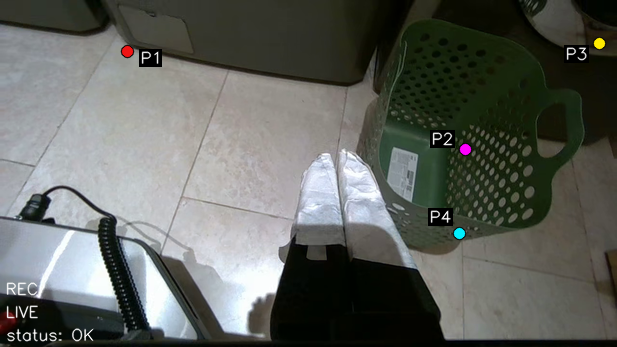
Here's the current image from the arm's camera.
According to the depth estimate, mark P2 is 734 mm from the camera.
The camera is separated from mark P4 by 512 mm.
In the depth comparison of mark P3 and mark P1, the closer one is mark P3.
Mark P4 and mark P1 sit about 920 mm from each other.
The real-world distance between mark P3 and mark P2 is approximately 298 mm.
